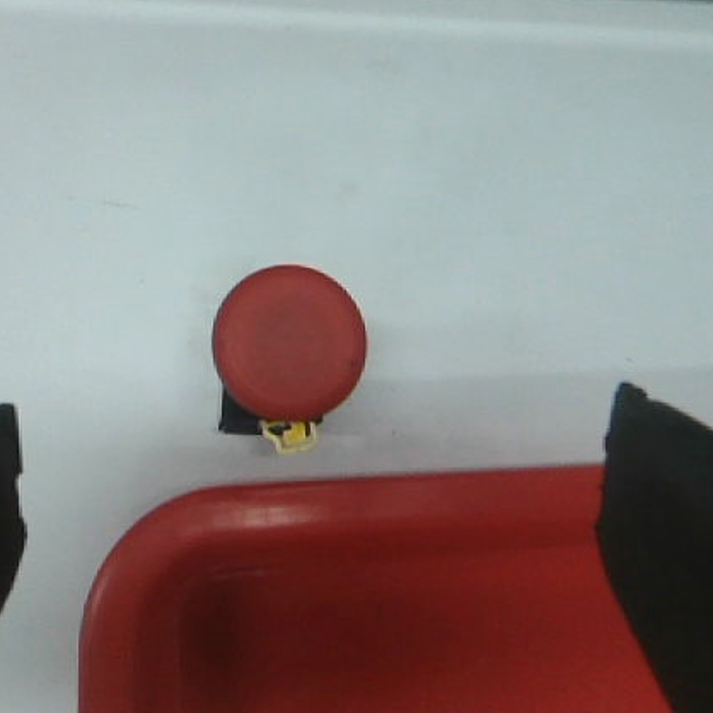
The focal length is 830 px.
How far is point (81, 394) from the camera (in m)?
0.268
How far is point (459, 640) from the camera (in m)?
0.263
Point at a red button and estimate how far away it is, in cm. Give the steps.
Position in the image: (289, 342)
Edges: (214, 358), (365, 358)
Apparent size = 365 - 214 = 151 px
True size ≈ 3.8 cm
Distance = focal length * true size / apparent size = 830 * 3.8 / 151 = 20.9 cm
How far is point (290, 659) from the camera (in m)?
0.254
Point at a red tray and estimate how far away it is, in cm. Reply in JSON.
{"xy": [413, 495], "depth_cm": 24.5}
